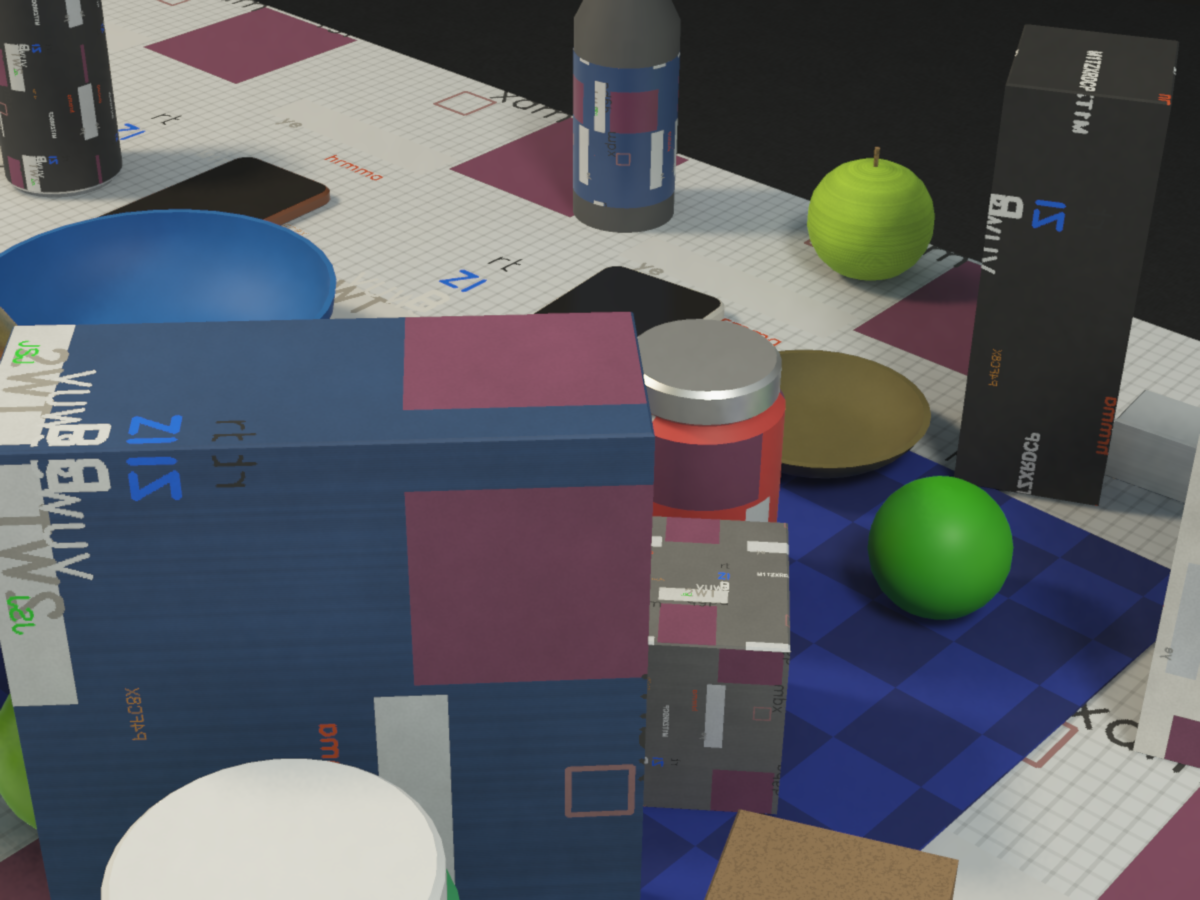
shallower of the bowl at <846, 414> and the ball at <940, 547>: ball
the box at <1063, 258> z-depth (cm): 79
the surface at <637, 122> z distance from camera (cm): 104
